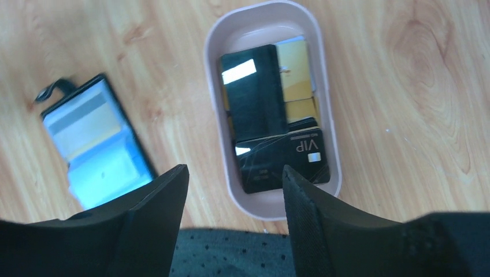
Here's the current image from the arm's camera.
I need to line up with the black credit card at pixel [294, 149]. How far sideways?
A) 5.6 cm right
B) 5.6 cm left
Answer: A)
